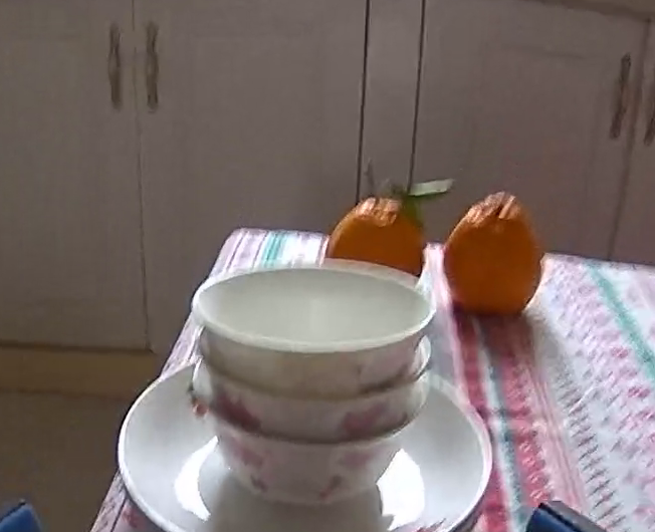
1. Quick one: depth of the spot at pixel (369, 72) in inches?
45.8
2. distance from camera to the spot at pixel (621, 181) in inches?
48.3
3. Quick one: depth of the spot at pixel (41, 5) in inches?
43.5
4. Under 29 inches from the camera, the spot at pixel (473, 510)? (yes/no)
yes
